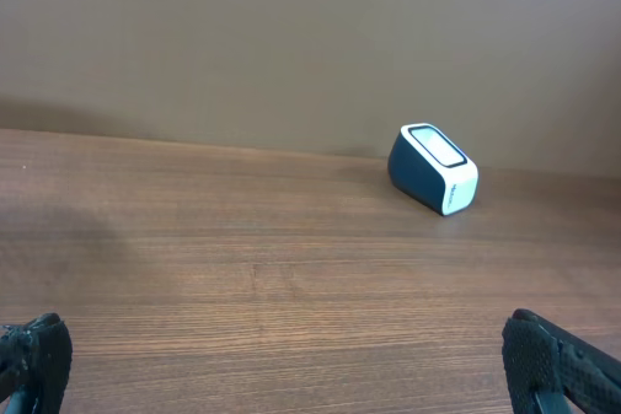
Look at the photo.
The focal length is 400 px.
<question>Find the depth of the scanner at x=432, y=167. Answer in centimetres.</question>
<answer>About 53.3cm from the camera.</answer>
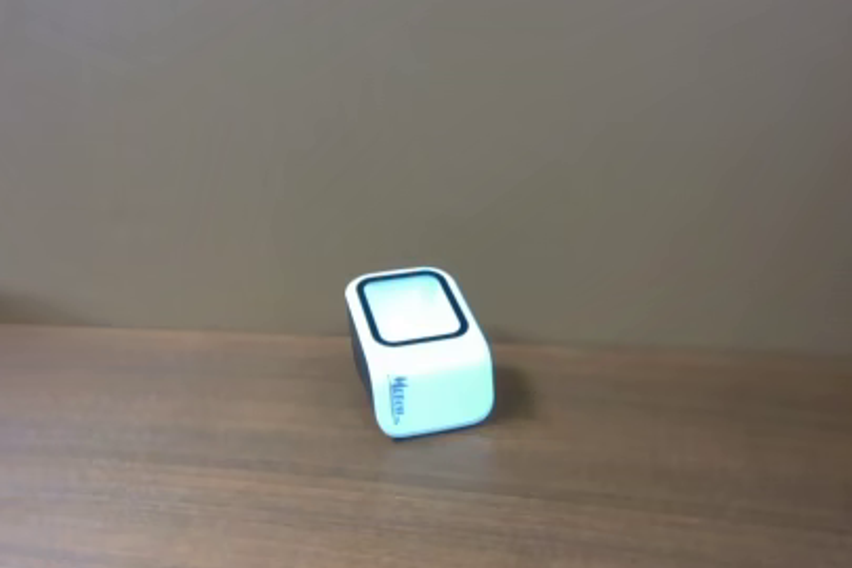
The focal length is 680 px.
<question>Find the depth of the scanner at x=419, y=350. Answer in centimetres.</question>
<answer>About 48.4cm from the camera.</answer>
